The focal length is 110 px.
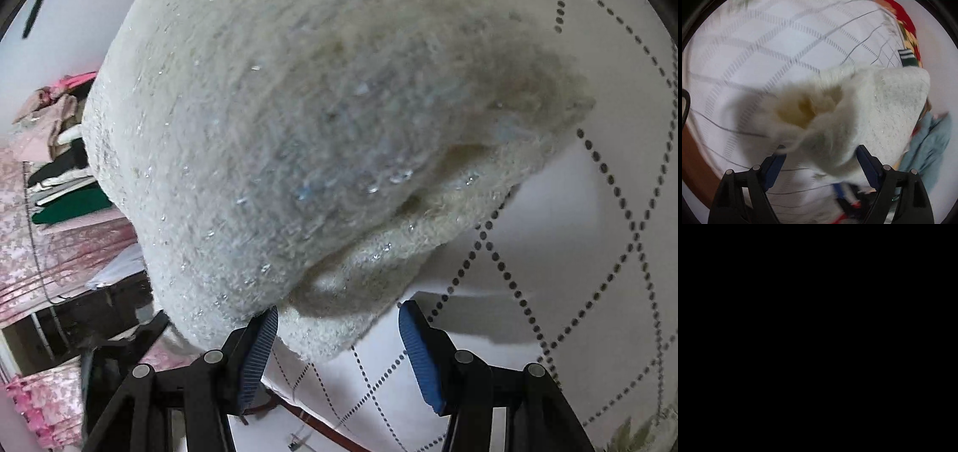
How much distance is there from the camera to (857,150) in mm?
108

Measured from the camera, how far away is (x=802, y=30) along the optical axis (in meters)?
0.11

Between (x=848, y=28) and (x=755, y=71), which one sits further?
(x=848, y=28)

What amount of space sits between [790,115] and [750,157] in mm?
79

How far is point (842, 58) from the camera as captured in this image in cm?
15.2

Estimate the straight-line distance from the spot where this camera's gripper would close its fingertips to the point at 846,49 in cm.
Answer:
15.9

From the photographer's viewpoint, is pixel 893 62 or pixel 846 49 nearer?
pixel 846 49

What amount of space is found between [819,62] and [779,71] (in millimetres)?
56

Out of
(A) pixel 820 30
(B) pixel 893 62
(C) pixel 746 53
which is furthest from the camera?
(B) pixel 893 62

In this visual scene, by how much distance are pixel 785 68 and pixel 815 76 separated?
0.137 ft

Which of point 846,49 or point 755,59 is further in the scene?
point 846,49

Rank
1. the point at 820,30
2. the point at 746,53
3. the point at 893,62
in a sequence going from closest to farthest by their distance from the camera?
1. the point at 746,53
2. the point at 820,30
3. the point at 893,62

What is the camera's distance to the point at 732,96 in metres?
0.09

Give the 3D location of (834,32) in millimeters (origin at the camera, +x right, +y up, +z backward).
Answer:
(23, 140, -136)

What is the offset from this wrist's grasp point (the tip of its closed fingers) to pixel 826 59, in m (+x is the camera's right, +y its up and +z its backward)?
(0.010, 0.119, -0.009)

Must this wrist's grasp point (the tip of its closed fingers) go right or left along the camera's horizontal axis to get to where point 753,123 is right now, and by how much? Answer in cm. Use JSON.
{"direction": "left", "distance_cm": 7.9}

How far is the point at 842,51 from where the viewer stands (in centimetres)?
15.0

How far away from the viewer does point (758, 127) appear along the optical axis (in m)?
0.11

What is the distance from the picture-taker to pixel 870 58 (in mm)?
187

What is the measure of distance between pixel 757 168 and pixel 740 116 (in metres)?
0.07

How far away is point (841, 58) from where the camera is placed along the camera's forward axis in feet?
0.50

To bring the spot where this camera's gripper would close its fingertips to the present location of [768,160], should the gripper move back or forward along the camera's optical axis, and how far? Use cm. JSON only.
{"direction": "back", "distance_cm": 5.3}

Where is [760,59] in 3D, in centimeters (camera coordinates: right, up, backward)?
(-6.9, 6.7, -9.7)

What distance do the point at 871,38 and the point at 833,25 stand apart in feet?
0.37

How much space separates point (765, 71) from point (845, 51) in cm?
13.2

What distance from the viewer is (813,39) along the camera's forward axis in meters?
0.12

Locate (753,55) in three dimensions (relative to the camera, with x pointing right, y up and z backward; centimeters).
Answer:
(-7.8, 7.1, -9.1)
